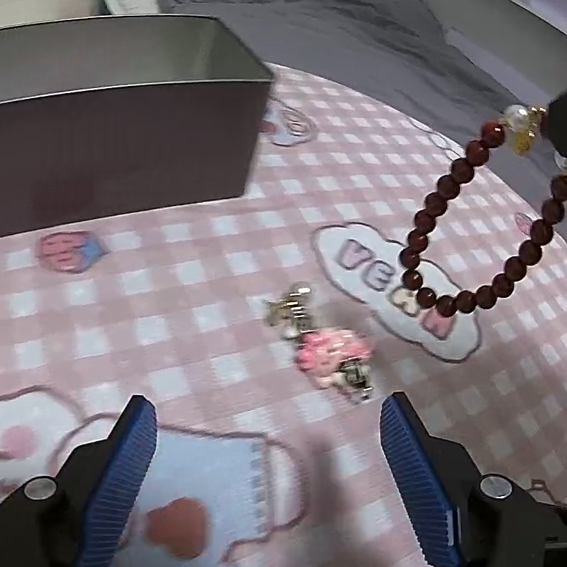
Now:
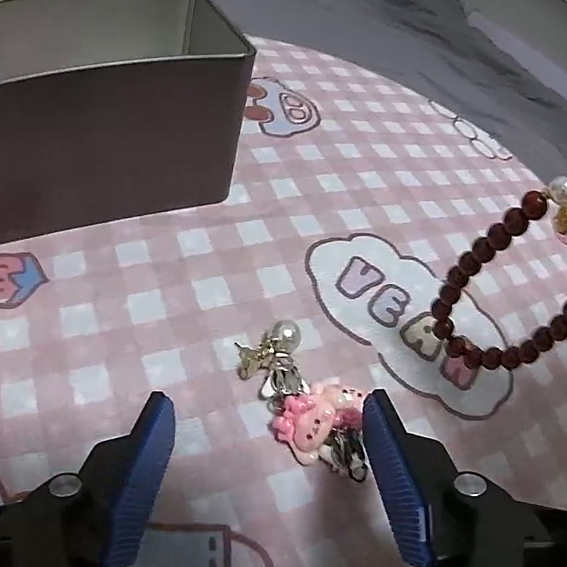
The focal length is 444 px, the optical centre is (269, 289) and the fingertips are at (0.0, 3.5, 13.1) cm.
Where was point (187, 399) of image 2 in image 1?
[228, 340]
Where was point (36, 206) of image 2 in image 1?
[89, 196]
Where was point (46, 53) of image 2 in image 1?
[87, 70]
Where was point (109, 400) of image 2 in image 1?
[169, 341]
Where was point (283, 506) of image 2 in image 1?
[308, 418]
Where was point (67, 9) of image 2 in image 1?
[103, 33]
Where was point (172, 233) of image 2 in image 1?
[206, 219]
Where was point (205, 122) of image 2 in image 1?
[227, 133]
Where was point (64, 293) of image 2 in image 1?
[122, 262]
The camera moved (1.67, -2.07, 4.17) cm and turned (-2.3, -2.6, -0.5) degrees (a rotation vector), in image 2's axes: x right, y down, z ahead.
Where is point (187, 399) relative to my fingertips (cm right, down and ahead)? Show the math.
Same point in image 1: (228, 340)
Lens distortion: small
Corrected for the turn = (228, 340) rotated by (2.3, 2.6, 0.5) degrees = (248, 322)
Disparity in y = 322 - 399 = -77 px
Pixels from centre = 322 - 289 = 33 px
Depth = (focal length × move down - pixels from centre × move ahead) / disparity = (444 × (-2.07) - 33 × 4.17) / (-77) = (-919.08 - 137.61) / (-77) = -1056.69 / (-77) = 13.7 cm
Right of the camera = (x - centre x) × depth / focal length = (187 - 269) × 13.7 / 444 = -2.5 cm
Down from the camera = (y - centre y) × depth / focal length = (399 - 289) × 13.7 / 444 = 3.4 cm
Offset = (right, down, depth) - fingertips = (-2.5, 3.4, 13.7) - (0.0, 3.5, 13.1) = (-2.5, -0.1, 0.6) cm
Would the fingertips close on that exact spot? maybe
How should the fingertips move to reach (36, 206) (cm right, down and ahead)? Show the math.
Same point in image 1: (89, 196)
Lens distortion: too large to triangulate
Depth by eye ≈ 14.2 cm
Right of the camera ≈ -8.4 cm
Down from the camera ≈ -3.0 cm
Offset = (right, down, depth) - fingertips = (-8.4, -3.0, 14.2) - (0.0, 3.5, 13.1) = (-8.4, -6.5, 1.1) cm
Would the fingertips close on that exact spot? no
